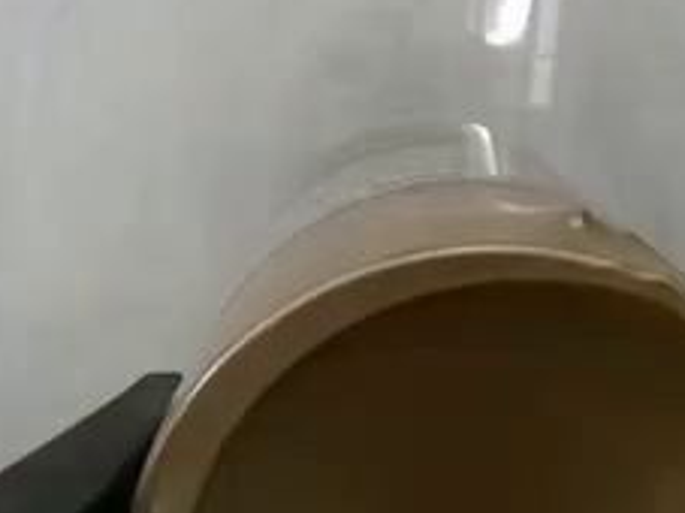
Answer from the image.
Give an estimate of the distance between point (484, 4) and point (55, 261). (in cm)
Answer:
My estimate is 11 centimetres.
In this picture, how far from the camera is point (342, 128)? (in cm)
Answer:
22 centimetres or so.
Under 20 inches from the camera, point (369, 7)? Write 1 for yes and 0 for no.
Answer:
1
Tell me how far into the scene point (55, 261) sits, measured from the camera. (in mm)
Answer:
That's 229 millimetres.
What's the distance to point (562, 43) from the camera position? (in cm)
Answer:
Point (562, 43) sits about 21 centimetres away.
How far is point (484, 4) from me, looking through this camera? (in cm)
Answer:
Roughly 21 centimetres.
